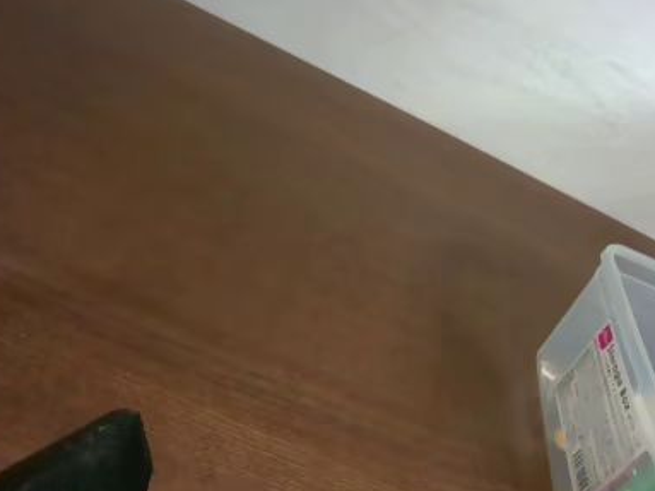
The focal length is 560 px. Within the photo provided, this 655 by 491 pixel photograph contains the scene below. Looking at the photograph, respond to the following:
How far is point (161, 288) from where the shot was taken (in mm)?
318

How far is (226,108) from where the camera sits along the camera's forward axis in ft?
1.581

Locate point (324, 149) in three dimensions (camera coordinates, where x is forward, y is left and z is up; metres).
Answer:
(0.487, 0.001, 0.083)

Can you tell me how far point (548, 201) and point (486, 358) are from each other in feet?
0.927

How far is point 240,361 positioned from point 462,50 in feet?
1.361

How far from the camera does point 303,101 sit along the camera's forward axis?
541 millimetres

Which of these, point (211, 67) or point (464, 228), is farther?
point (211, 67)

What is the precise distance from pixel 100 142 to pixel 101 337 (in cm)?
16.0

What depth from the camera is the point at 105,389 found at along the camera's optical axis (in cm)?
26.4

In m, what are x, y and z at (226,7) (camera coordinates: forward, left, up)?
(0.614, 0.105, 0.254)

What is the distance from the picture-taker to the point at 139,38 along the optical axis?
518mm

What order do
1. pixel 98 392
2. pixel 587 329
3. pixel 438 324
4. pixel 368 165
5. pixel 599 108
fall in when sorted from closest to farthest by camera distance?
1. pixel 98 392
2. pixel 587 329
3. pixel 438 324
4. pixel 368 165
5. pixel 599 108

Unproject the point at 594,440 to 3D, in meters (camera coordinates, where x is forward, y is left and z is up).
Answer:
(0.280, -0.143, -0.105)

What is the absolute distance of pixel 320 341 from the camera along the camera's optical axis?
0.324m

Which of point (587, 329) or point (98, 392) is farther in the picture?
point (587, 329)

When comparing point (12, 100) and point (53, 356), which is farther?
point (12, 100)

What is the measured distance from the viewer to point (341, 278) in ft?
1.217

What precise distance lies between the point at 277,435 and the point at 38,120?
10.27 inches

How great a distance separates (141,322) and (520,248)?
0.324 meters

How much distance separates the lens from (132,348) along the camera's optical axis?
284mm

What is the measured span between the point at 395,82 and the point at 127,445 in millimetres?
558

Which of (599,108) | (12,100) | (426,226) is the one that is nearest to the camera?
(12,100)

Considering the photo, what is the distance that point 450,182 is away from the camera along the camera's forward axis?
0.525 metres
